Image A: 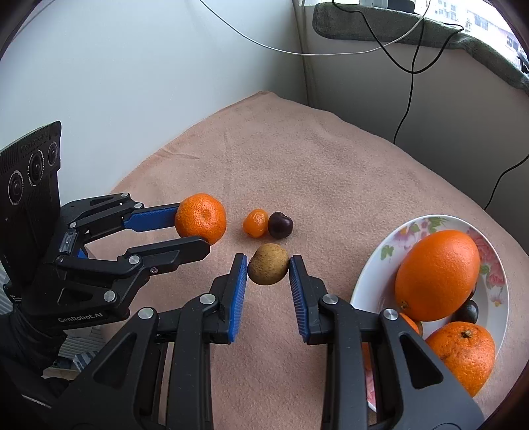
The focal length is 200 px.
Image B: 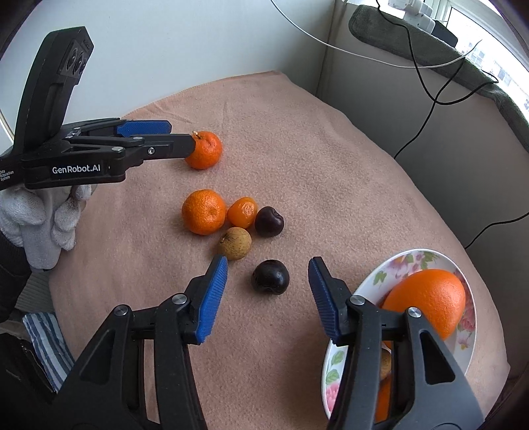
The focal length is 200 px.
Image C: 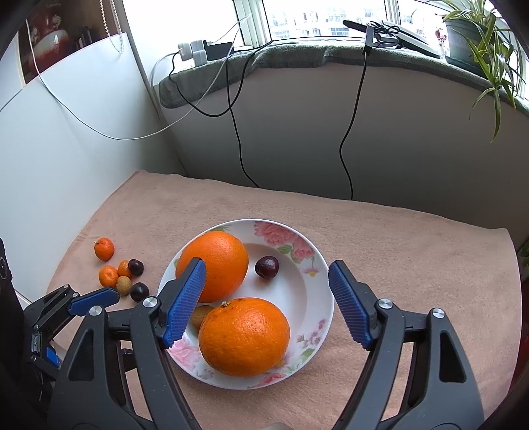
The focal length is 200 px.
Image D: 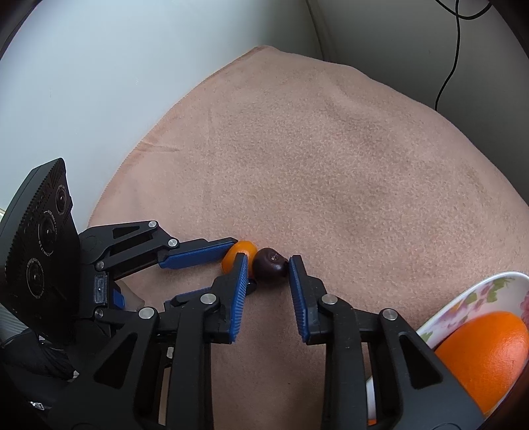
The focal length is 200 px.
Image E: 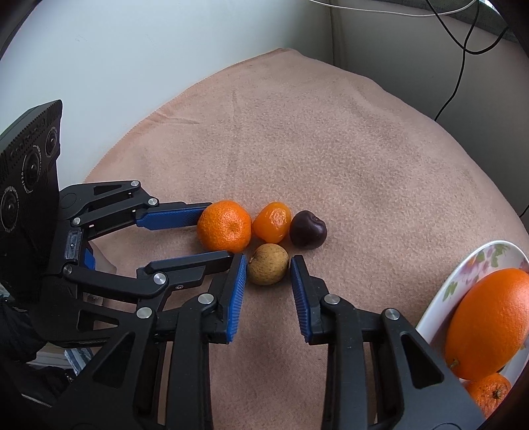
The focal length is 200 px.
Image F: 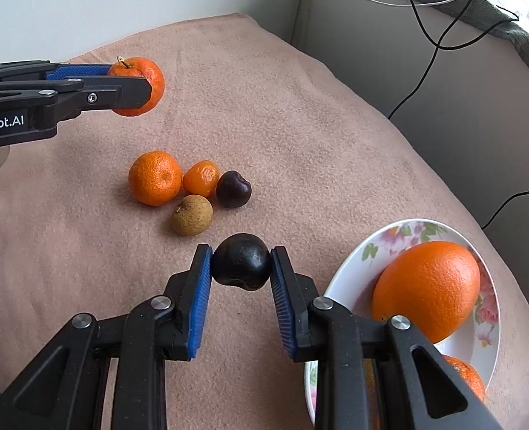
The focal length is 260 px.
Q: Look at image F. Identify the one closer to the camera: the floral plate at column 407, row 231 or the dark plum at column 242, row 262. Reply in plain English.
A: Between the floral plate at column 407, row 231 and the dark plum at column 242, row 262, the one more in the foreground is the dark plum.
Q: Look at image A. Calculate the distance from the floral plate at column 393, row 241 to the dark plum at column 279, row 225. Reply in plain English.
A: The distance separating the floral plate at column 393, row 241 and the dark plum at column 279, row 225 is roughly 0.10 m.
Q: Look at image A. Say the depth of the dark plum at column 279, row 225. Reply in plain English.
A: The depth of the dark plum at column 279, row 225 is 0.18 m.
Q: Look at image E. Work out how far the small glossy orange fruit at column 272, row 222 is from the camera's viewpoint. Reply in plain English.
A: The z-distance from the camera to the small glossy orange fruit at column 272, row 222 is 0.13 m.
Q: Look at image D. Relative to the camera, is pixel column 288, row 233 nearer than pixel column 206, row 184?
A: yes
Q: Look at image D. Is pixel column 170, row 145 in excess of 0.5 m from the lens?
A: no
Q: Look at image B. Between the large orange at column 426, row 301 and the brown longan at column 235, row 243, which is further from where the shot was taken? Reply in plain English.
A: Ranking the brown longan at column 235, row 243 and the large orange at column 426, row 301 by depth, the farther comes out as the brown longan.
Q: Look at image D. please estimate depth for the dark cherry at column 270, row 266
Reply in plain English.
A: From where the picture was taken, the dark cherry at column 270, row 266 is about 0.12 m away.
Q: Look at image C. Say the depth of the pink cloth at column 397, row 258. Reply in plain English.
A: The range from the camera to the pink cloth at column 397, row 258 is 0.19 m.
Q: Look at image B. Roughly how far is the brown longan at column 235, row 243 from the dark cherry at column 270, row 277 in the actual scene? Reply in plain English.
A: The Euclidean distance from the brown longan at column 235, row 243 to the dark cherry at column 270, row 277 measures 0.04 m.
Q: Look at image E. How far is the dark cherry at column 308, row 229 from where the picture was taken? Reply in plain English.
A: The distance between the lens and the dark cherry at column 308, row 229 is 0.12 m.
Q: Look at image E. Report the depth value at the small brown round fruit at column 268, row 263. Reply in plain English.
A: The camera is separated from the small brown round fruit at column 268, row 263 by 0.11 m.
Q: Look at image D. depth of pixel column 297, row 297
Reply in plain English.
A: The depth of pixel column 297, row 297 is 0.09 m.
